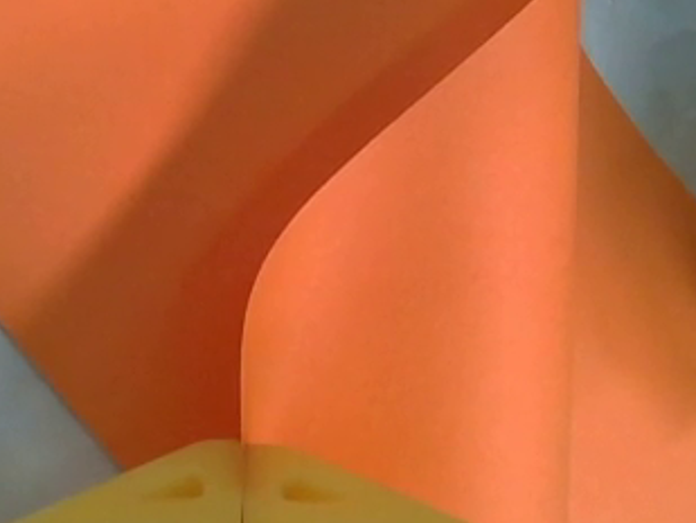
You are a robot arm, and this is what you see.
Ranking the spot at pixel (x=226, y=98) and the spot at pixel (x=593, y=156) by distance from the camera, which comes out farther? the spot at pixel (x=593, y=156)
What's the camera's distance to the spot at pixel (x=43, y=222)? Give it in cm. 9.8cm
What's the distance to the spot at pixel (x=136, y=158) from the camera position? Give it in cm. 10.4cm
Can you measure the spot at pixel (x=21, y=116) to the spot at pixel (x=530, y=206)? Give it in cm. 6.8cm
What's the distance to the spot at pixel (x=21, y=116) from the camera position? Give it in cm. 9.8cm
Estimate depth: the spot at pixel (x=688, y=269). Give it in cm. 14.7cm
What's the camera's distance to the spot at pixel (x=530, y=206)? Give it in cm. 12.4cm
